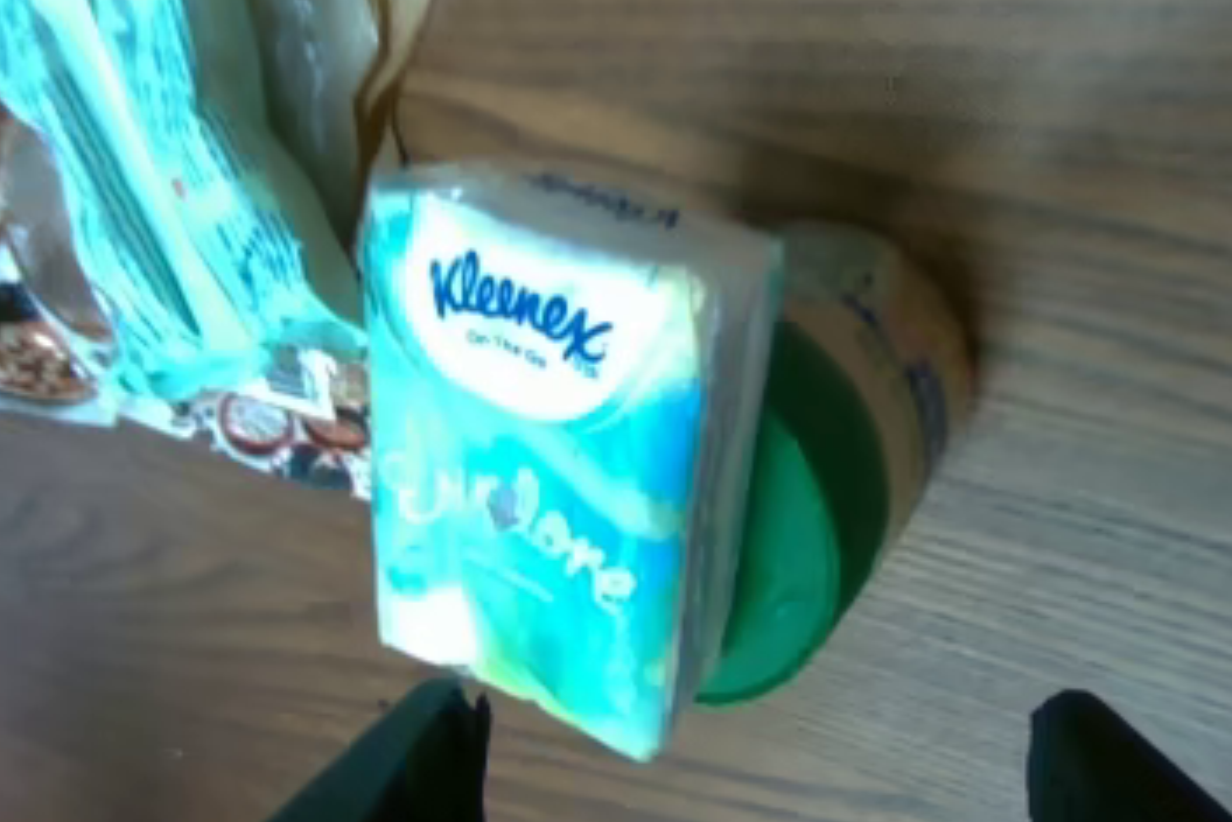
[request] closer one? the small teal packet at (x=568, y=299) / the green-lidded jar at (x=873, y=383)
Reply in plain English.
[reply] In the depth comparison of the small teal packet at (x=568, y=299) and the green-lidded jar at (x=873, y=383), the closer one is the small teal packet.
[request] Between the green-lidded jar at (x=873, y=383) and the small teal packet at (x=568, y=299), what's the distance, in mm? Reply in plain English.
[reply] The direct distance between the green-lidded jar at (x=873, y=383) and the small teal packet at (x=568, y=299) works out to 66 millimetres.
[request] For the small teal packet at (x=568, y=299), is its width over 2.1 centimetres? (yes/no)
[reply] yes
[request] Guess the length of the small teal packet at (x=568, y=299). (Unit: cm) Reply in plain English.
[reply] Tip to tip, the small teal packet at (x=568, y=299) measures about 7.5 centimetres.
